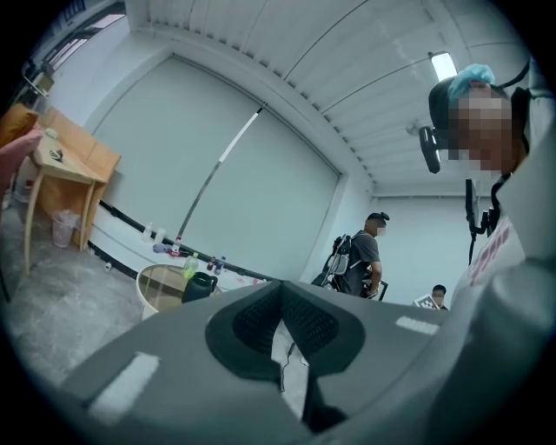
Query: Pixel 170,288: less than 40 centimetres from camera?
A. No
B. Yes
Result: A
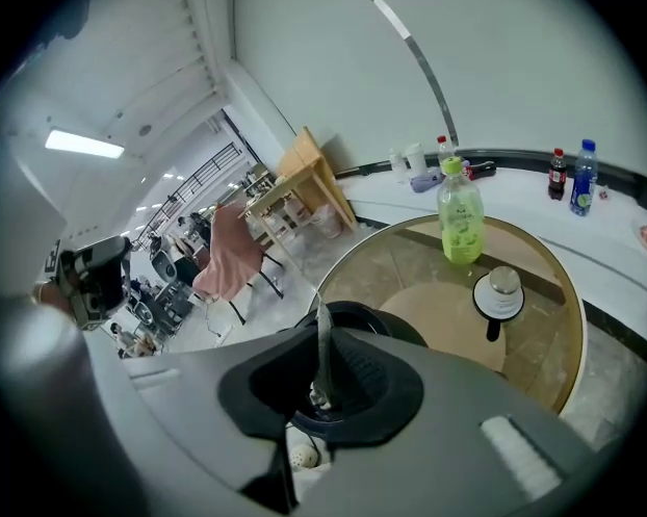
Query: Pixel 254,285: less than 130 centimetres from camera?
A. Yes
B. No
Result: B
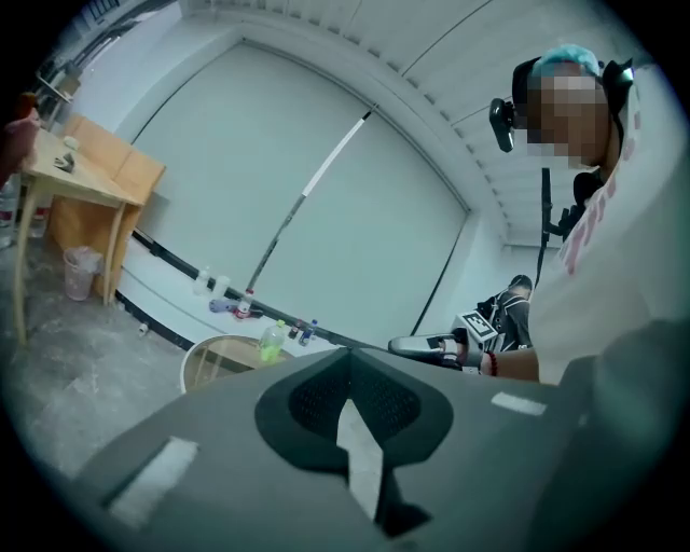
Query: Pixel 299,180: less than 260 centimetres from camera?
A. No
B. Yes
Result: B
